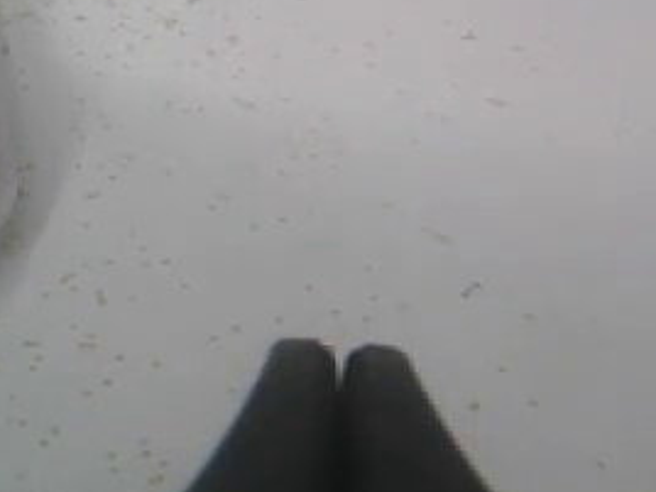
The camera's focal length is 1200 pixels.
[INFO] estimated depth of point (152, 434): 322 millimeters
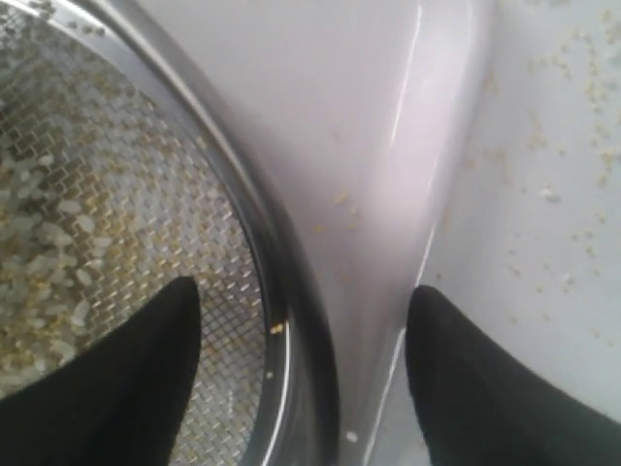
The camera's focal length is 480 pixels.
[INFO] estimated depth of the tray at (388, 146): 127 millimeters
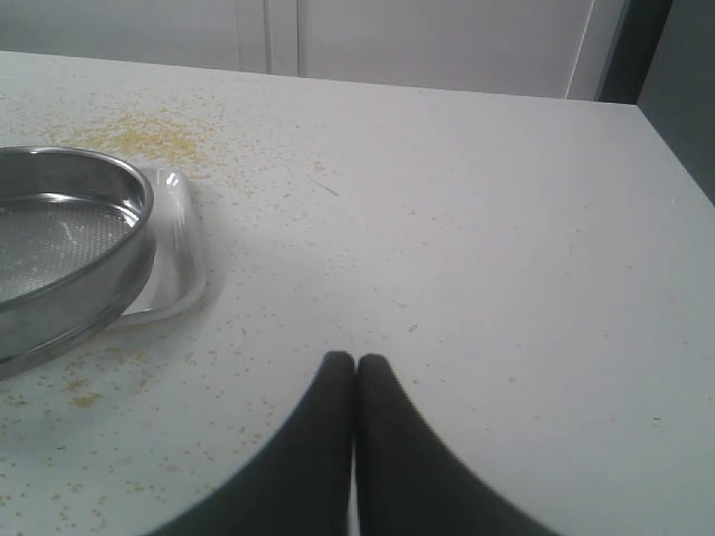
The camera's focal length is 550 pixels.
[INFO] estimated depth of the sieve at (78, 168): 402 millimeters
